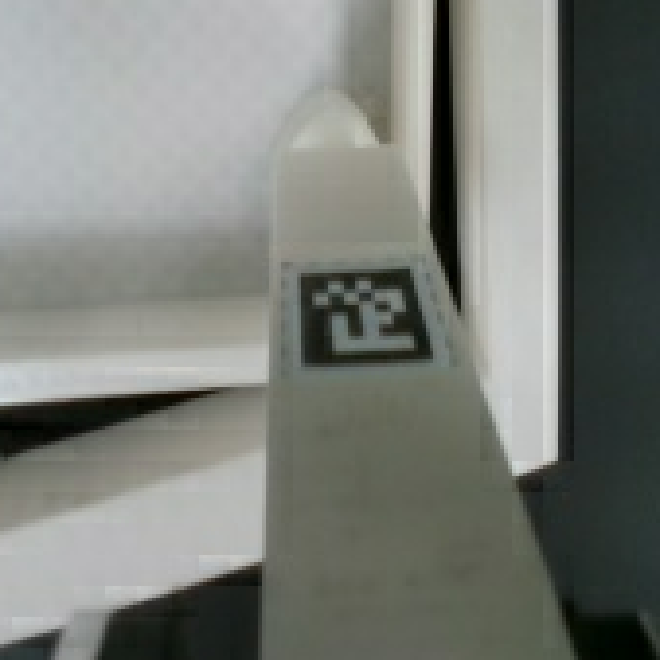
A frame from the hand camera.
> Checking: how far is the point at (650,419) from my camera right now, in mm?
approx. 220 mm
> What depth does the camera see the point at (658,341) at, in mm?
approx. 214 mm
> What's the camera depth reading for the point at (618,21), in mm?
approx. 190 mm
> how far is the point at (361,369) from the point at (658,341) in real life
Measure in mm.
approx. 165 mm
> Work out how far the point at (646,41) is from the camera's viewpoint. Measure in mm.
approx. 193 mm
